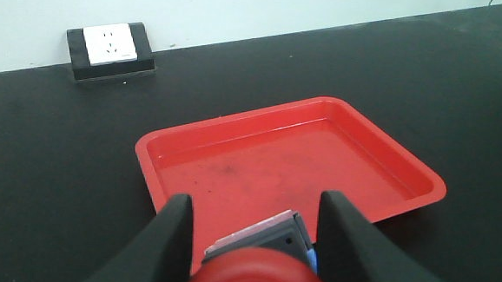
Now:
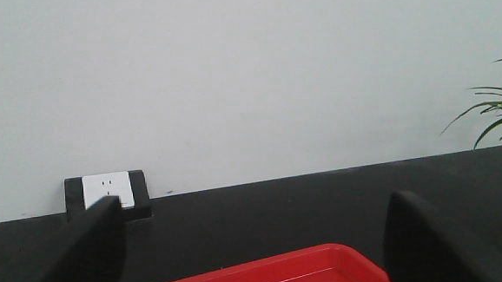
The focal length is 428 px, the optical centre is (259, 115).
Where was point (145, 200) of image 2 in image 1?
[147, 52]
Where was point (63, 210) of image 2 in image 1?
[68, 60]
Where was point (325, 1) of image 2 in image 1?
out of view
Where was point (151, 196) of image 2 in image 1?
[153, 49]
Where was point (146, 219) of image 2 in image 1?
[149, 71]
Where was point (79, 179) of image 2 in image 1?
[80, 30]
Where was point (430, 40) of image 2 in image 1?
out of view
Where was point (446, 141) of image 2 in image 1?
out of view
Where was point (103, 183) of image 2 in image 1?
[105, 35]
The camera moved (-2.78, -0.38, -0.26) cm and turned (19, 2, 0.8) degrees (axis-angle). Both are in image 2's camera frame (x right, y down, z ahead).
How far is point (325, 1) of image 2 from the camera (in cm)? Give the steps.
In image 1: out of view, so can't triangulate
Depth by eye ≈ 99.9 cm
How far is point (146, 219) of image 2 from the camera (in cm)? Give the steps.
In image 1: (149, 71)
Lens distortion: small
Without the rotation = (149, 71) rotated by (-19, -2, -0.8) degrees = (131, 217)
Disparity in x = 131 - 146 = -15 px
Pixels from centre = 131 - 259 = -128 px
Depth = (focal length · move right - pixels from centre · move ahead) / disparity = (428 · (-2.78) - (-128) · (-0.26)) / (-15) = (-1189.84 - 33.28) / (-15) = -1223.12 / (-15) = 81.5 cm
